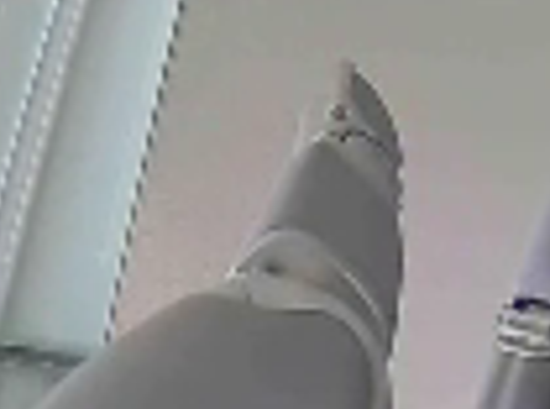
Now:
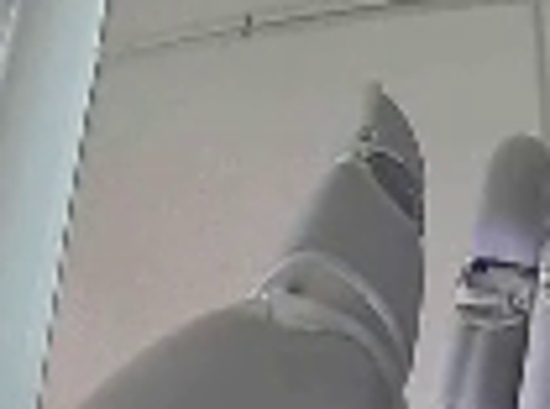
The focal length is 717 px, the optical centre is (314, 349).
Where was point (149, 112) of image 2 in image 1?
[237, 38]
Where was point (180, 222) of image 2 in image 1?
[263, 153]
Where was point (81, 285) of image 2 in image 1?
[160, 207]
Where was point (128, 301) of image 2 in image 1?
[206, 227]
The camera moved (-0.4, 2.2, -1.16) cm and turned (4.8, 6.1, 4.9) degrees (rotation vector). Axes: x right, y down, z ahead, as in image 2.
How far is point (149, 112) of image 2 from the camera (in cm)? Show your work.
In image 1: (237, 38)
Lens distortion: too large to triangulate
Depth ~ 123.1 cm
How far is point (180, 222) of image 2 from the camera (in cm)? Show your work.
In image 1: (263, 153)
Lens distortion: too large to triangulate
Depth ~ 114.8 cm
